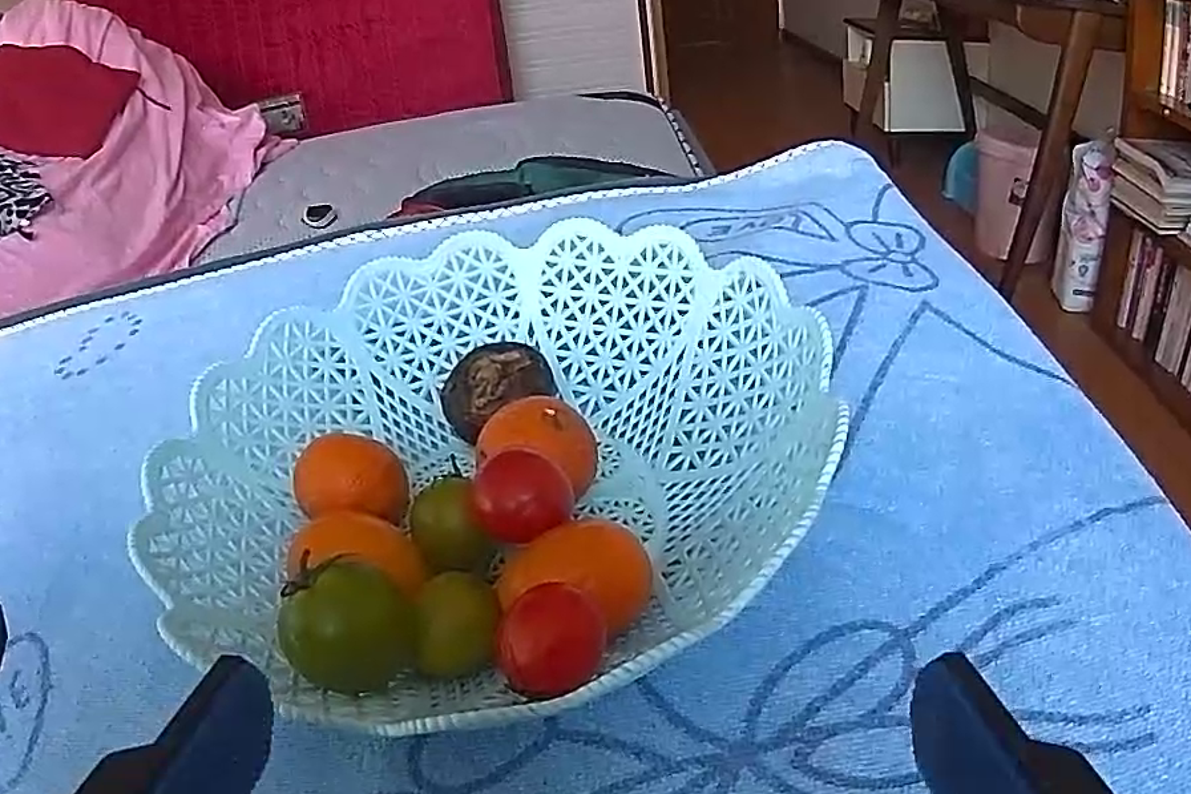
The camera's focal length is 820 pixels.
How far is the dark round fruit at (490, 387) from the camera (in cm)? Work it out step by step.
Actual size ≈ 4.2 cm
Endpoints: (444, 415), (542, 356)
Size in the image = sqrt((542 - 444)^2 + (415 - 356)^2) = 114 px
Depth = focal length * actual size / size in the image = 820 * 4.2 / 114 = 30.2 cm
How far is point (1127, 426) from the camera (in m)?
1.352
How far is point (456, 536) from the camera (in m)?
0.241
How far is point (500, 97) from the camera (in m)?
2.903
